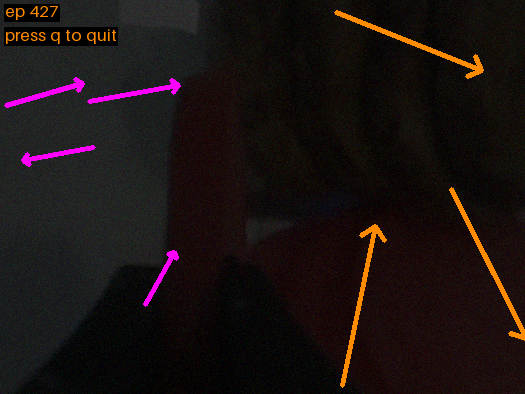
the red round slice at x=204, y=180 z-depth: 12 cm
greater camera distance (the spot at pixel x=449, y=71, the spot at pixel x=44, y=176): the spot at pixel x=44, y=176
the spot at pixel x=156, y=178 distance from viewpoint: 30 cm
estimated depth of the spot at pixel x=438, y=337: 27 cm
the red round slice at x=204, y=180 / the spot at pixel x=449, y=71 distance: 14 cm
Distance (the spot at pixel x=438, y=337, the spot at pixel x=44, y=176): 14 cm
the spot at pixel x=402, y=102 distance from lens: 24 cm
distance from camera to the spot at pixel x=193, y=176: 12 cm
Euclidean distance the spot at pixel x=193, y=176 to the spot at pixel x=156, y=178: 18 cm
